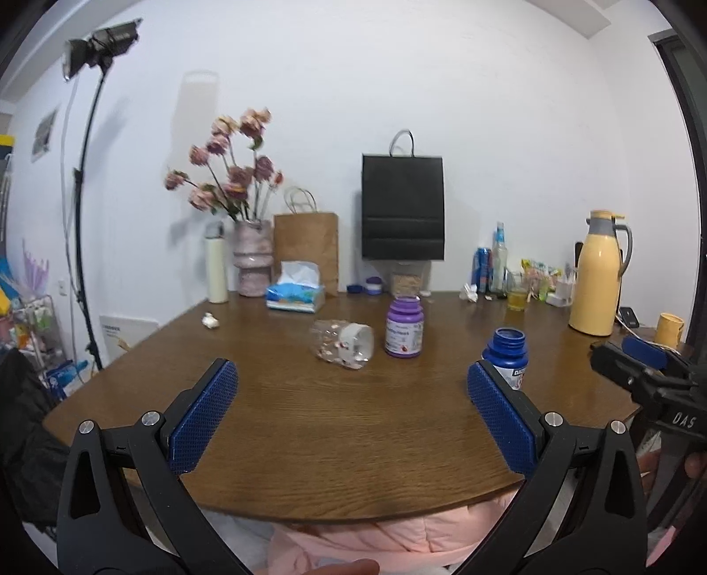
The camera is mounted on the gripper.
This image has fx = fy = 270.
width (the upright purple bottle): 6.3 cm
